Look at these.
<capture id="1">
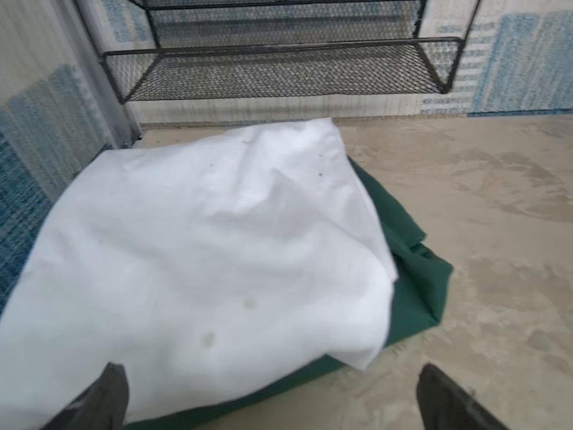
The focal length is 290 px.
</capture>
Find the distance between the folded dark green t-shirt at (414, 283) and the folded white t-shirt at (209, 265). about 13.7cm
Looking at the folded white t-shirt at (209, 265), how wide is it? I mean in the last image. about 22.0cm
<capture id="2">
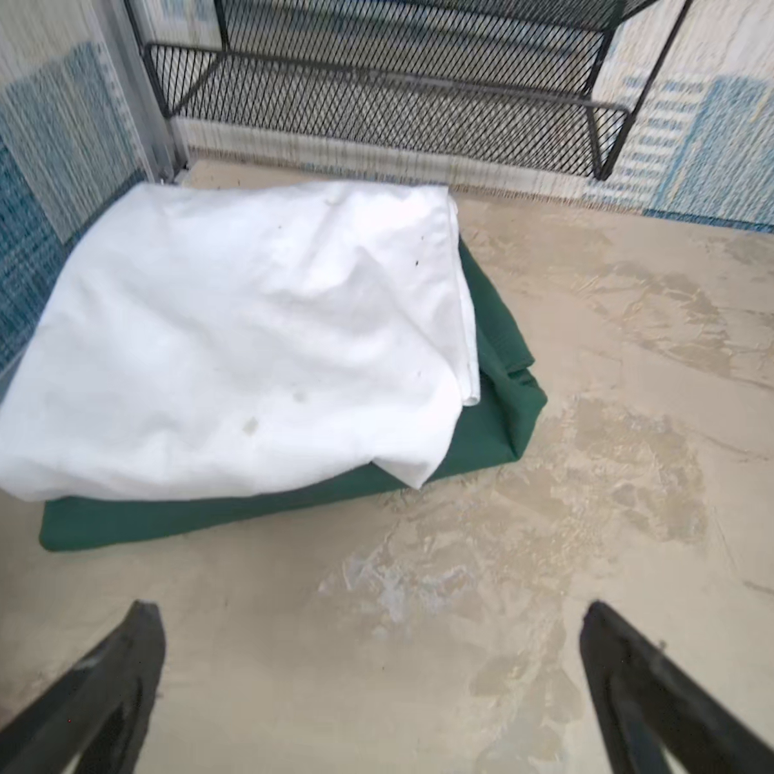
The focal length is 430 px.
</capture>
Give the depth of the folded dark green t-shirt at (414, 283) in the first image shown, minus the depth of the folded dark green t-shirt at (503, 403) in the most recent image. -5.0cm
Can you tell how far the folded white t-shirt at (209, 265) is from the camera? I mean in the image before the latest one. about 17.7cm
